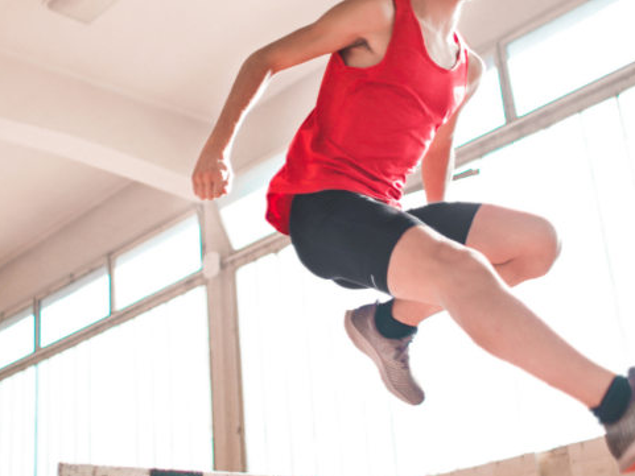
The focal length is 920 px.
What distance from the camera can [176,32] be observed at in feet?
19.7

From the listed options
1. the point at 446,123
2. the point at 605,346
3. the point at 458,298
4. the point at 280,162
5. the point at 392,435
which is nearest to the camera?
the point at 458,298

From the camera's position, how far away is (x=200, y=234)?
24.3 ft

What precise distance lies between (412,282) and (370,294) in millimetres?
4073

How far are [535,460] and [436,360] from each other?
2.87 ft

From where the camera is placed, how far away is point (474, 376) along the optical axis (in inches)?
204

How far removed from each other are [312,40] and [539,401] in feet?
10.8

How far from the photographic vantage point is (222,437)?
6.71 meters

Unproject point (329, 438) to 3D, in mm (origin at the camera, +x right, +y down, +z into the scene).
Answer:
(77, 1295, 5973)

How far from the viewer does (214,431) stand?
6.77 meters

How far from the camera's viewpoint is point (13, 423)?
875 centimetres

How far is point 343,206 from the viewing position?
2005mm

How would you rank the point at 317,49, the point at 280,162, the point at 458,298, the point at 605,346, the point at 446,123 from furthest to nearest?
the point at 280,162
the point at 605,346
the point at 446,123
the point at 317,49
the point at 458,298

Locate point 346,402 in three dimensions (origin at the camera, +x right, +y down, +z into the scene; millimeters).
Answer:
(185, 1052, 5900)

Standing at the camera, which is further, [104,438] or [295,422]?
[104,438]

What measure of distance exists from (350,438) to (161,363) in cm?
217

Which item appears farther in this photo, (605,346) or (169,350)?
(169,350)

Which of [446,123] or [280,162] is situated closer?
[446,123]

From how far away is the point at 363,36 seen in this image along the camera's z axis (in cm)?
214

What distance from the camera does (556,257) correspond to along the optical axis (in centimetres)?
219

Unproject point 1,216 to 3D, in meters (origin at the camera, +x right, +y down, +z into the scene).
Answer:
(-2.91, -0.19, 8.53)

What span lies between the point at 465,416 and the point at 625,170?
5.30ft

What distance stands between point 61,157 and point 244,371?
97.1 inches
